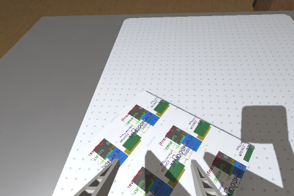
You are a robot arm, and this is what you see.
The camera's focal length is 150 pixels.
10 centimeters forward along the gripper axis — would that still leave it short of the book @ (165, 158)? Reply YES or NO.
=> NO
